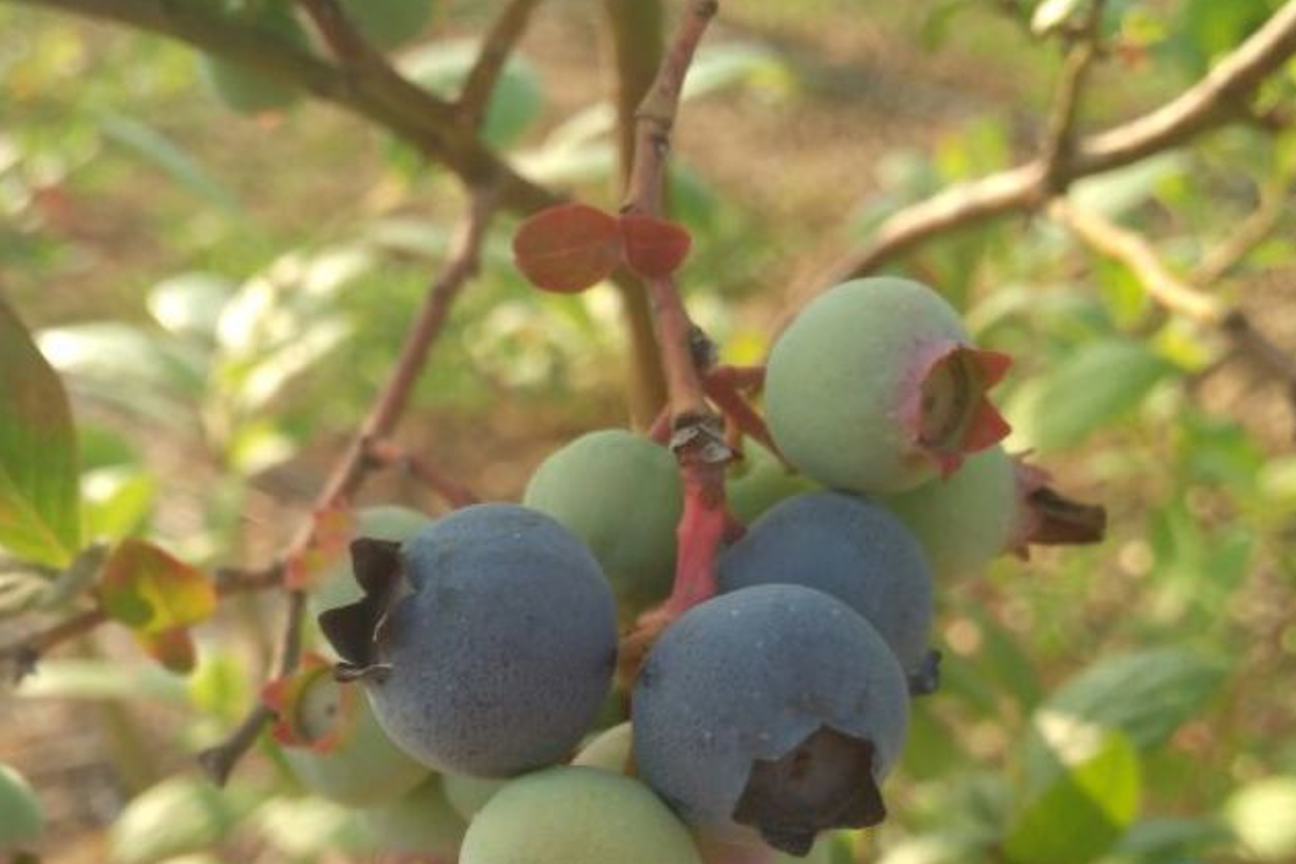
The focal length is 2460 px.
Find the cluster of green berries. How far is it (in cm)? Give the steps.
Location: (714, 679)
Edge pixels: (414, 852), (1000, 373)
Size in the image = √((1000 - 414)² + (852 - 373)²) = 757 px
Physical size ≈ 4.1 cm
Depth = focal length · physical size / size in the image = 2460 · 4.1 / 757 = 13.3 cm
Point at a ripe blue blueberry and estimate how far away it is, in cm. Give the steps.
Location: (482, 640)
Edge pixels: (324, 614), (612, 673)
Size in the image = √((612 - 324)² + (673 - 614)²) = 294 px
Physical size ≈ 1.6 cm
Depth = focal length · physical size / size in the image = 2460 · 1.6 / 294 = 13.4 cm
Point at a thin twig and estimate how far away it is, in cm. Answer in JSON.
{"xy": [1132, 134], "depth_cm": 23.3}
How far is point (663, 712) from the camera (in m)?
0.13
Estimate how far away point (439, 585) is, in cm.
13.2
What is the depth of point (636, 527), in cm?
14.5
